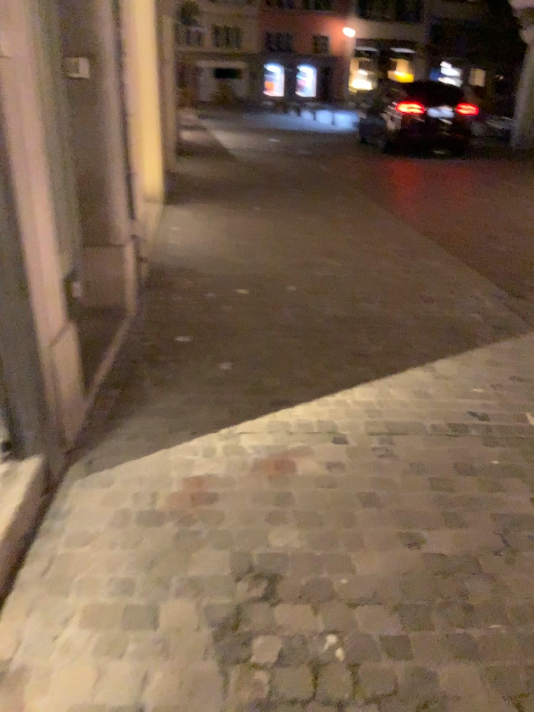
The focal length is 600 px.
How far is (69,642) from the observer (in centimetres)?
153

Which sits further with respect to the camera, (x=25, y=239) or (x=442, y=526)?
(x=442, y=526)

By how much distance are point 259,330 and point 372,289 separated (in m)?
1.25

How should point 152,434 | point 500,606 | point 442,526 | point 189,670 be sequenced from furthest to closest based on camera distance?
point 152,434 > point 442,526 > point 500,606 > point 189,670

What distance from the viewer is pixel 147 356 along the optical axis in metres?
3.20

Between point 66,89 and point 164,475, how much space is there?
7.25ft

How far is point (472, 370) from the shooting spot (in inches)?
126

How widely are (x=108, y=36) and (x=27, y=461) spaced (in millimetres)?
2295

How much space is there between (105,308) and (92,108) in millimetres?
1122

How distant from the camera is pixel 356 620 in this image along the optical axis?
164cm

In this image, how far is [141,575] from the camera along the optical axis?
1.76 m

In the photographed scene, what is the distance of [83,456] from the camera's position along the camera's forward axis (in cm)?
231

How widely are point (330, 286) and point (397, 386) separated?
1.65m

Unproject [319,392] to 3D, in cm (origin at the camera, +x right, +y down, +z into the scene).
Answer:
(26, 21, 289)

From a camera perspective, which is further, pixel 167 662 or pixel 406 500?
pixel 406 500

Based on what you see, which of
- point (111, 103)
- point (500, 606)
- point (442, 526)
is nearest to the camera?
point (500, 606)

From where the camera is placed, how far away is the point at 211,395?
282cm

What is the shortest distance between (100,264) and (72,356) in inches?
47.6

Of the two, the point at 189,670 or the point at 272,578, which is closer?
the point at 189,670

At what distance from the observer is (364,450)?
243 cm

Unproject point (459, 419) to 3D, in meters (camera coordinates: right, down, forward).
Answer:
(0.87, 0.33, 2.70)

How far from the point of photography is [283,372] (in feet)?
10.1

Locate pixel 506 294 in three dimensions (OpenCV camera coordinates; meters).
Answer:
(1.80, -0.40, 4.46)
